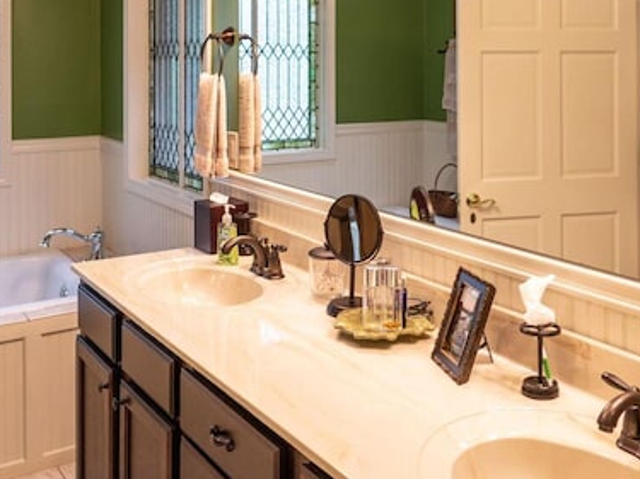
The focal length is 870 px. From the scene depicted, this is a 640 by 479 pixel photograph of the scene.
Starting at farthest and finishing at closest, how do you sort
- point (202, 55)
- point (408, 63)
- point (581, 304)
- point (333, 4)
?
1. point (202, 55)
2. point (333, 4)
3. point (408, 63)
4. point (581, 304)

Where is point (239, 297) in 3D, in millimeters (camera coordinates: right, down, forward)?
(-236, 173, 2614)

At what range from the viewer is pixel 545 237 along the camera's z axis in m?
1.76

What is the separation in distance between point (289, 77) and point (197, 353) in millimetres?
1233

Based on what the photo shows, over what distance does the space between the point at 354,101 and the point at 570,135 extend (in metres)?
0.92

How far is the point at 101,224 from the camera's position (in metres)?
4.75

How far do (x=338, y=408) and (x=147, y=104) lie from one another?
290 centimetres

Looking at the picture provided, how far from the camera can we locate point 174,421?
6.55 feet

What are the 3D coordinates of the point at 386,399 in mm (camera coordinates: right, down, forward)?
(122, 295, 1587)

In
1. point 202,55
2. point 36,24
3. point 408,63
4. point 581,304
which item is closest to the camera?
point 581,304

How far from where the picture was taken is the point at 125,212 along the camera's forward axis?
173 inches

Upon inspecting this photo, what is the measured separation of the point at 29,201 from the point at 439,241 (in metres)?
3.07

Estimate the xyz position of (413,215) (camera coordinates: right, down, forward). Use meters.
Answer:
(0.24, -0.06, 2.18)

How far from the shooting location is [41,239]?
15.2ft

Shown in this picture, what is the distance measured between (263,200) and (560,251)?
1.44m

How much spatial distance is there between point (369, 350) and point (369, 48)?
0.93 meters

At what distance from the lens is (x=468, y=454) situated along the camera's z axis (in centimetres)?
137

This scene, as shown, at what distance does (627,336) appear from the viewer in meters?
1.54

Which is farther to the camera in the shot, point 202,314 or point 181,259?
point 181,259

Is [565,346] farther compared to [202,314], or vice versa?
[202,314]

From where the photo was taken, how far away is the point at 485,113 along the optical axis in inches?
74.7

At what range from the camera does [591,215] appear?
5.42 feet

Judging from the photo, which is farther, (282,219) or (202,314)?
(282,219)
